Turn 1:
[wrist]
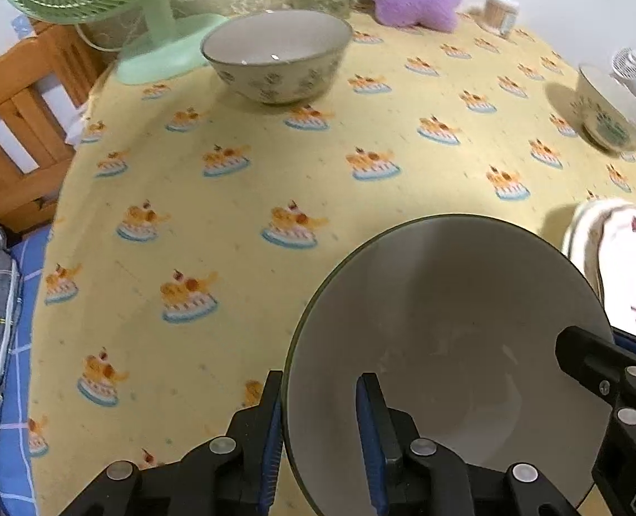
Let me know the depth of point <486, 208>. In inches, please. 9.3 inches from the camera.
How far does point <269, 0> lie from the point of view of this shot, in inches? That's 16.4 inches.
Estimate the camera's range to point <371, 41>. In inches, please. Close to 14.2 inches.
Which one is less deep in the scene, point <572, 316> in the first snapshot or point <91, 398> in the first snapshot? Point <572, 316> in the first snapshot is closest.
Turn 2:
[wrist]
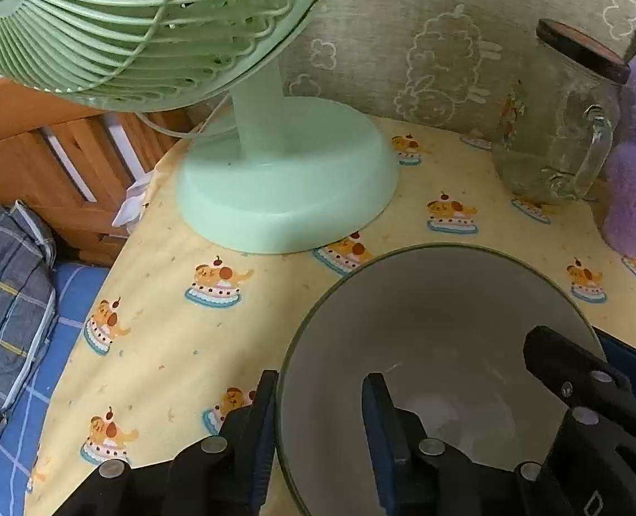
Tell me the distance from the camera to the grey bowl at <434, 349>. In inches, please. Maybe 5.2 inches.
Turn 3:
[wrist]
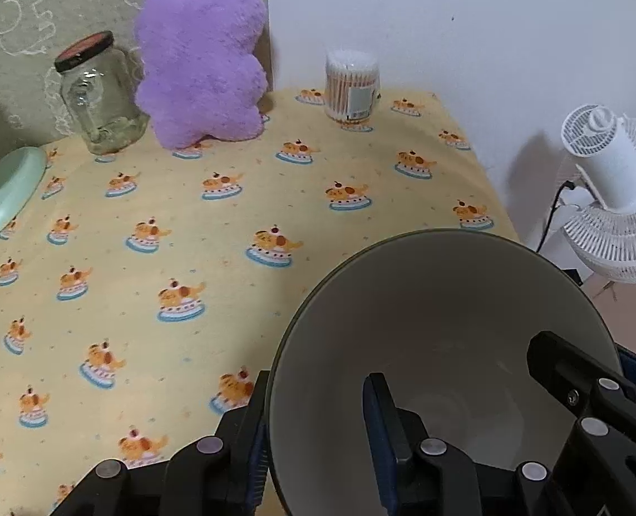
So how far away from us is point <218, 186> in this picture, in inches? It's roughly 12.0 inches from the lens.
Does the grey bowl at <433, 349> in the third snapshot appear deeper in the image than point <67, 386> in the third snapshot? No
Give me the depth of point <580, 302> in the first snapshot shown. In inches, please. 4.0 inches, roughly.
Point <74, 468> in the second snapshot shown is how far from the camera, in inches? Depth: 5.2 inches.
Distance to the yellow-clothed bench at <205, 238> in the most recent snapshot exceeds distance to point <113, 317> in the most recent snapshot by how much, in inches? Something like 1.6 inches.
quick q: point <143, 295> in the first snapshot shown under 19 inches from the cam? Yes
